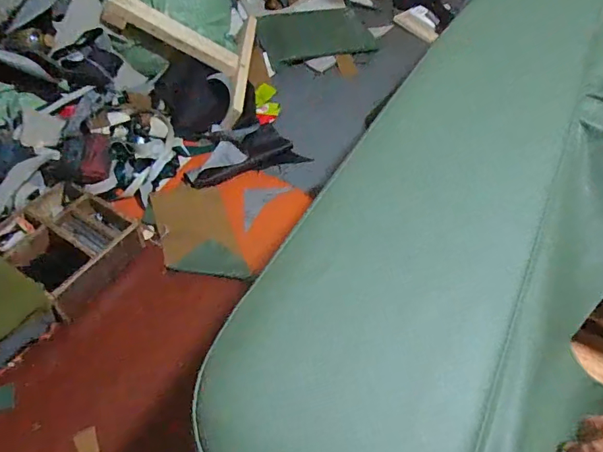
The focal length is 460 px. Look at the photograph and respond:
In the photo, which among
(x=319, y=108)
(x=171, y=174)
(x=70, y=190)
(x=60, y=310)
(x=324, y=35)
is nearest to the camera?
(x=60, y=310)

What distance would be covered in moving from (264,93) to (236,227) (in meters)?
0.45

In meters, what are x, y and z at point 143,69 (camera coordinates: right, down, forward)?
(-0.418, -0.414, 1.207)

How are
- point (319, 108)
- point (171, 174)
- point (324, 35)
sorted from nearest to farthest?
1. point (171, 174)
2. point (319, 108)
3. point (324, 35)

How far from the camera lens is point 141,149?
1.08 metres

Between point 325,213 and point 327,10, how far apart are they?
1.39 m

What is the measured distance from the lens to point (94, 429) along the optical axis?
0.76m

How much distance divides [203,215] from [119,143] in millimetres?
263

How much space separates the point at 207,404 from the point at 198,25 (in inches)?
48.51

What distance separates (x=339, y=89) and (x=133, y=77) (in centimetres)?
56.9

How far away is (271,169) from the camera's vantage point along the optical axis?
3.711ft

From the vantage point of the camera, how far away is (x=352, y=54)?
1436 millimetres

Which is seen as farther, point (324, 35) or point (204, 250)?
point (324, 35)

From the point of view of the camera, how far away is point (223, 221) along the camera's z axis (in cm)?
103.4

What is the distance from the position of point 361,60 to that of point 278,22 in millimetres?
304

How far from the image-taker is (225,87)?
1201mm

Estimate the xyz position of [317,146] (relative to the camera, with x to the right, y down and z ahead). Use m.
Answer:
(0.042, -0.209, 1.195)

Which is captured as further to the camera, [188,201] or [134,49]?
[134,49]

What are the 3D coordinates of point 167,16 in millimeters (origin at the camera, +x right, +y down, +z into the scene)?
(-357, -558, 1209)

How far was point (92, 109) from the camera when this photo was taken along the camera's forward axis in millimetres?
1081

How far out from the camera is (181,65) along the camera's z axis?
120.4 cm

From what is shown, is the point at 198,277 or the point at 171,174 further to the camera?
the point at 171,174

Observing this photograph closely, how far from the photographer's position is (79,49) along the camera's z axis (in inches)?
44.63
